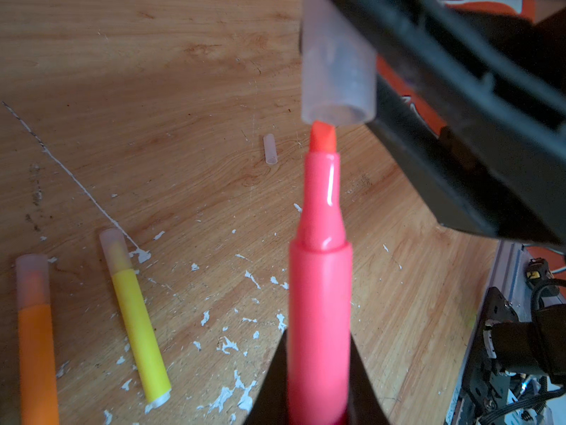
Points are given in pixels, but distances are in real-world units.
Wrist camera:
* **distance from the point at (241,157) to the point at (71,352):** 219 millimeters
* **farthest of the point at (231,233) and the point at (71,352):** The point at (231,233)
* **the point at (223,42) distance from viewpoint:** 374 millimeters
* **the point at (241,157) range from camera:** 308 millimeters
